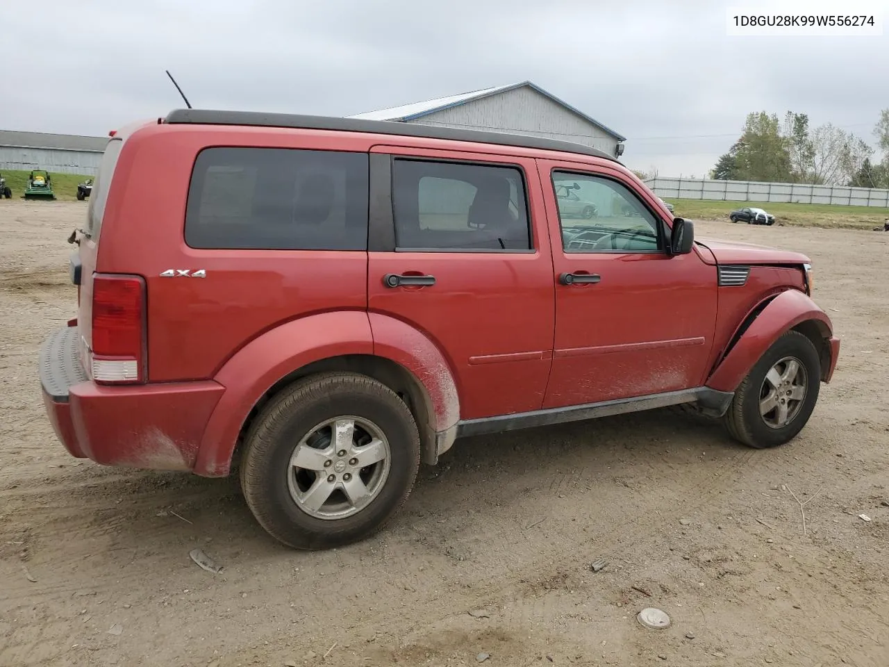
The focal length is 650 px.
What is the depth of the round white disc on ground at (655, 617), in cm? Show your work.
Endpoints: (636, 616), (670, 621)
Actual size: about 14.6 cm
Size in the image = sqrt((670 - 636)^2 + (621 - 616)^2) = 34 px
Depth = focal length * actual size / size in the image = 650 * 14.6 / 34 = 279.1 cm
